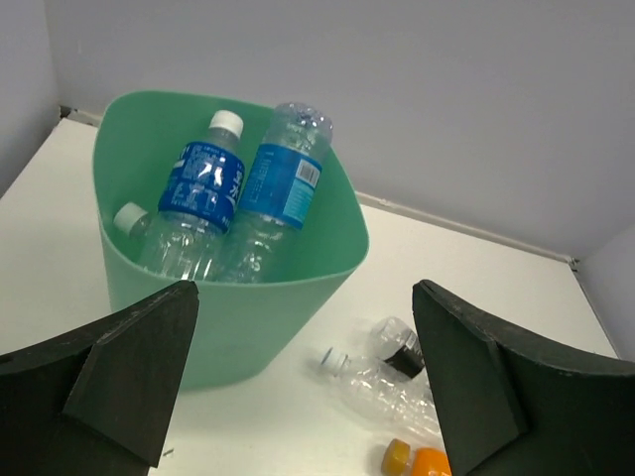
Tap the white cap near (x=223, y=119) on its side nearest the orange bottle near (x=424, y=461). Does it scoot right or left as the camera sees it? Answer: Left.
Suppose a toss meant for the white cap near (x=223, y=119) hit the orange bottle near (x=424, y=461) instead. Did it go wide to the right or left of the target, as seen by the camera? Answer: Right.
